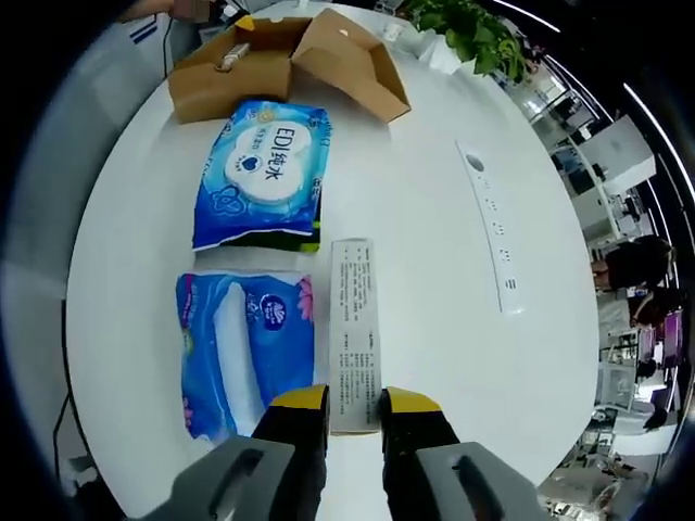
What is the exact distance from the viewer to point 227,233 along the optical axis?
150mm

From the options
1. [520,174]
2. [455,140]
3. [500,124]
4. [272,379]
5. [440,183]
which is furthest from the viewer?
[500,124]

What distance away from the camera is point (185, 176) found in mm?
179

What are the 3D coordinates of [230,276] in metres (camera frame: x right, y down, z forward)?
(-0.077, -0.002, 0.127)

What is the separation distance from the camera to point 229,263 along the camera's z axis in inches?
7.06

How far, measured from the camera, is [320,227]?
211 mm

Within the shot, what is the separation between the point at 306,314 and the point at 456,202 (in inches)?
9.77

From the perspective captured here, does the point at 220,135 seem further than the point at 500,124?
No

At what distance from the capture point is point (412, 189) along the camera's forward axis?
257 mm

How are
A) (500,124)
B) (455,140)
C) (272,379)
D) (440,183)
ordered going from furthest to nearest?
(500,124) > (455,140) > (440,183) > (272,379)

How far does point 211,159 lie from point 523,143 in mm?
777

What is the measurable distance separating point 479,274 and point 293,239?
22.2 cm

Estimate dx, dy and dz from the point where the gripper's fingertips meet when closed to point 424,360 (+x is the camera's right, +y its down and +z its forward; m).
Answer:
(0.056, 0.026, 0.084)

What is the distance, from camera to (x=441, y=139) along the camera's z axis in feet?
1.013

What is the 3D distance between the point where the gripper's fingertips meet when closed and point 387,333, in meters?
0.082

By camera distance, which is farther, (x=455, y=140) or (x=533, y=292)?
(x=455, y=140)

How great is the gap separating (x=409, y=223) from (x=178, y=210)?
24.8 centimetres

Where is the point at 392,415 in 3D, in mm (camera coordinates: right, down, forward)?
(15, 55, 80)

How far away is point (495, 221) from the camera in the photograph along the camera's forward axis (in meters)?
0.297

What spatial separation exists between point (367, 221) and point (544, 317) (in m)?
0.346

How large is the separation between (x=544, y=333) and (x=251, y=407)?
426 millimetres

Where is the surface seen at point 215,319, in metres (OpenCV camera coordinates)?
(-0.081, 0.023, 0.114)

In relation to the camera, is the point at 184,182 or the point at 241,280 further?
the point at 184,182

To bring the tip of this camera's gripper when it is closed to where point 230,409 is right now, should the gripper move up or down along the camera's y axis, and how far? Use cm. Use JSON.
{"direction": "down", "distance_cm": 2.1}

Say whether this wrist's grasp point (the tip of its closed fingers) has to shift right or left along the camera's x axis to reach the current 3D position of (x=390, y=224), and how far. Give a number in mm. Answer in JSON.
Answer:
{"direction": "right", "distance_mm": 25}

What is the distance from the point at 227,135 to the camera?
0.176 metres

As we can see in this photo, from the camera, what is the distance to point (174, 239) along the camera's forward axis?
0.165 m
